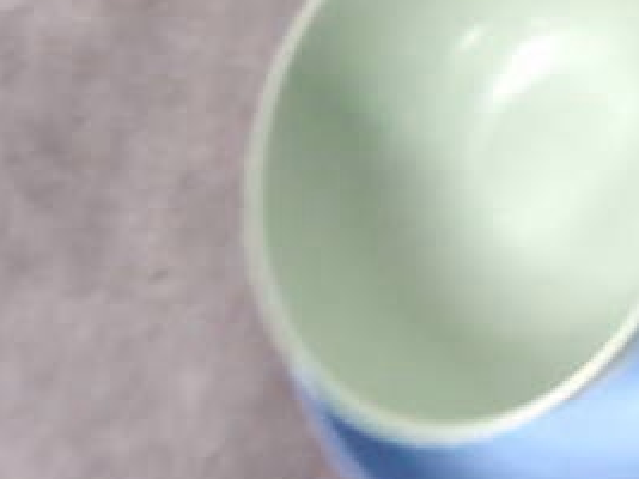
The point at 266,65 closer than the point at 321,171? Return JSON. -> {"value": false}
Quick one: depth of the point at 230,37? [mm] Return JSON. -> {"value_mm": 414}
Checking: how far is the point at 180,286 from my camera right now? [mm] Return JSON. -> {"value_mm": 411}
